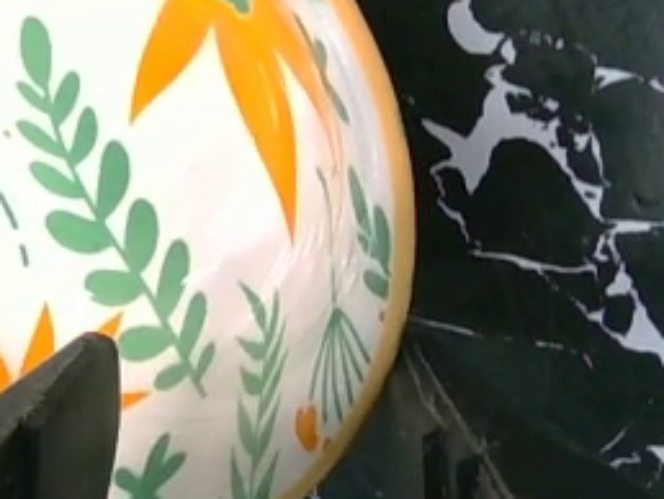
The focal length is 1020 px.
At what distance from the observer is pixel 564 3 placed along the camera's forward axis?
161 millimetres

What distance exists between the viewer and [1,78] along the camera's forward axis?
17.5cm

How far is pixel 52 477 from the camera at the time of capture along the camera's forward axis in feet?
0.35

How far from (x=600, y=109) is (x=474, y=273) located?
3.6 centimetres

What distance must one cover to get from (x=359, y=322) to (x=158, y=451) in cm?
5.3

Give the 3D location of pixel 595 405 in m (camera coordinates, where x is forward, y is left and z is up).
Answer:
(0.184, -0.048, -0.028)

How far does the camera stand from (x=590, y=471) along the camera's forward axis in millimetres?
92

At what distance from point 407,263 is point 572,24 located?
0.196 ft

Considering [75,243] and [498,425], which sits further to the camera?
[75,243]

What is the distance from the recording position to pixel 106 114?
0.574 ft

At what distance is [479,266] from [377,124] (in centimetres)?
6.6

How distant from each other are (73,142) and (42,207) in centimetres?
1.4

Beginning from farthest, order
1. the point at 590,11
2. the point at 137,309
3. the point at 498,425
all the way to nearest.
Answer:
the point at 137,309, the point at 590,11, the point at 498,425

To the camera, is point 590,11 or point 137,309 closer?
point 590,11

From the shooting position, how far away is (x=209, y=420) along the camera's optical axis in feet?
0.55

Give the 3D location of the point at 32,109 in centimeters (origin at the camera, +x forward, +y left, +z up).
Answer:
(17.7, 5.3, 2.5)

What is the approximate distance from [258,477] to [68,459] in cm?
4.0

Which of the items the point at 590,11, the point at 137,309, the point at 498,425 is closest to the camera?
the point at 498,425

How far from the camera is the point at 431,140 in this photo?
0.574 feet

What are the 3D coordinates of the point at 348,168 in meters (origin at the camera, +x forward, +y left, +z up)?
(0.133, -0.002, 0.011)

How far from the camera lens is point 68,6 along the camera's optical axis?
0.17 meters

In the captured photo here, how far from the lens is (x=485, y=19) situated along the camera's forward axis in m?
0.17
